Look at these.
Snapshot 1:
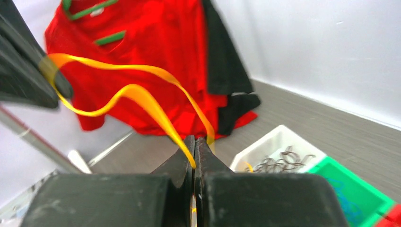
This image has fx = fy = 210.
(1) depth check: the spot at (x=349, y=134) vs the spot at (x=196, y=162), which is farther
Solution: The spot at (x=349, y=134)
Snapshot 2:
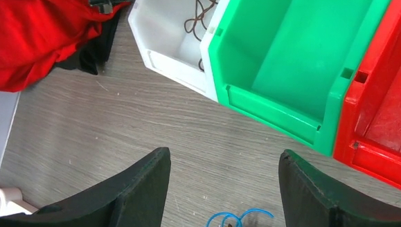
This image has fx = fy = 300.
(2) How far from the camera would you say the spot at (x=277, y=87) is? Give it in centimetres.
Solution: 29.6 cm
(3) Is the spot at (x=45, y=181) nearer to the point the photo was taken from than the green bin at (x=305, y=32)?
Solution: Nope
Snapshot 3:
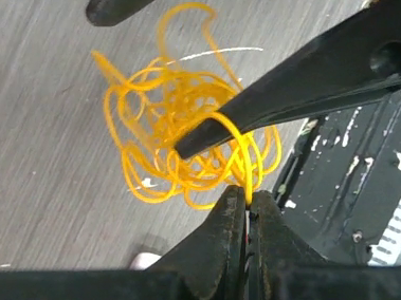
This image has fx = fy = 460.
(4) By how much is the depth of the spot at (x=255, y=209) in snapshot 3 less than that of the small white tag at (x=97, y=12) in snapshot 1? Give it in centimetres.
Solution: 30.5 cm
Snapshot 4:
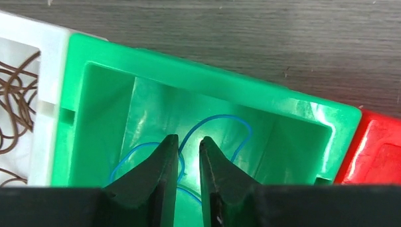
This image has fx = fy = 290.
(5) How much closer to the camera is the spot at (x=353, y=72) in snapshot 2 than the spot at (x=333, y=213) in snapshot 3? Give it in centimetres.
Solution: 21.7 cm
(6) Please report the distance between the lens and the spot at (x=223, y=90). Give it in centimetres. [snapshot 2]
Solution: 28.0 cm
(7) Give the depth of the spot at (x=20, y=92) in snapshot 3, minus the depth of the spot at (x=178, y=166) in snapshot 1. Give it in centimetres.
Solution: 26.4 cm
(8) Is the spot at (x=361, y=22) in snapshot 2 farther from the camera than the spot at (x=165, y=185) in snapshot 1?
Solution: Yep
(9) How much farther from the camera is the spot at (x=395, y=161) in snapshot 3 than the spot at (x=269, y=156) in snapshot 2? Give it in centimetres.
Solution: 11.0 cm
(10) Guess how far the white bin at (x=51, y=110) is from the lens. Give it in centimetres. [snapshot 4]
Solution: 12.0 cm
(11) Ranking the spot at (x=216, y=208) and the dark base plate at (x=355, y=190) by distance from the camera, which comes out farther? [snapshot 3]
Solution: The dark base plate at (x=355, y=190)
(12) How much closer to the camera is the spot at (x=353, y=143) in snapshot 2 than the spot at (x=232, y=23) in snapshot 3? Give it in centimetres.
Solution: 16.0 cm
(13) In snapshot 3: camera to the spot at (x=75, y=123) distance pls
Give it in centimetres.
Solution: 36.0 cm
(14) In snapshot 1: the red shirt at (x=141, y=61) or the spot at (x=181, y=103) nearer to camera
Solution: The red shirt at (x=141, y=61)
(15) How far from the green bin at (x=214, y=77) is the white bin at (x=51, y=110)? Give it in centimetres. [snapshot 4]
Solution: 7.1 cm
